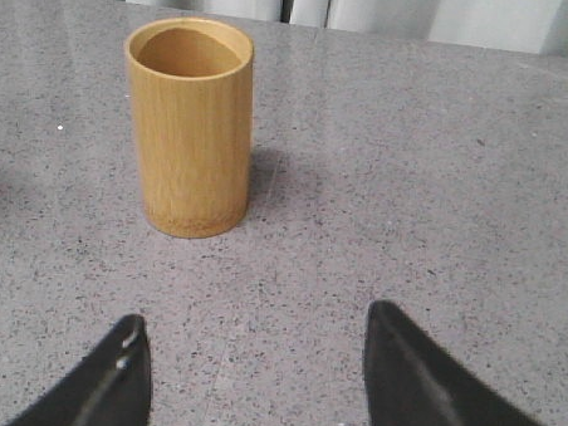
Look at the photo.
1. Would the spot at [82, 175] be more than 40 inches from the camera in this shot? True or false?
false
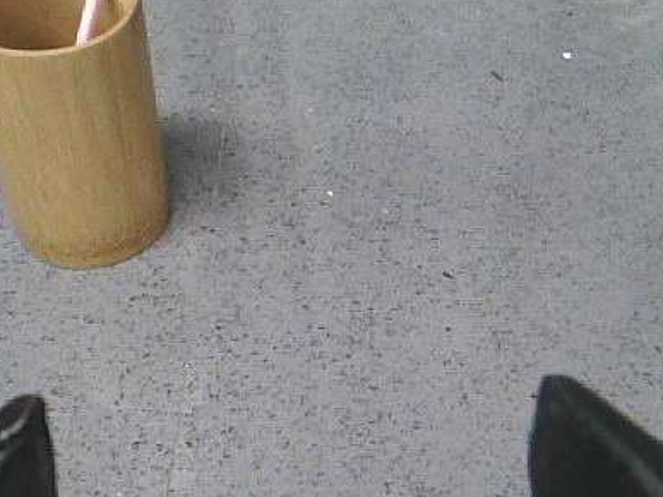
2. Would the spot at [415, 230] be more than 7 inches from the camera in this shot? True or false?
true
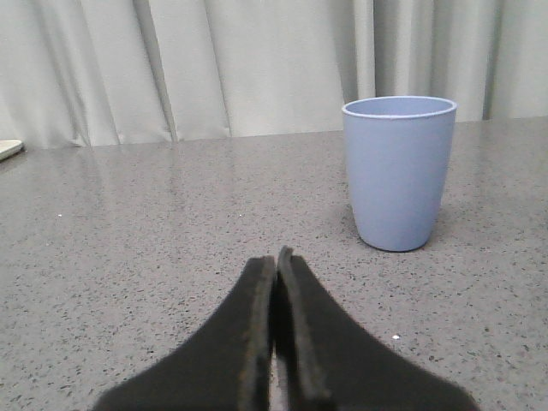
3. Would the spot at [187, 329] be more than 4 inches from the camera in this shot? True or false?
true
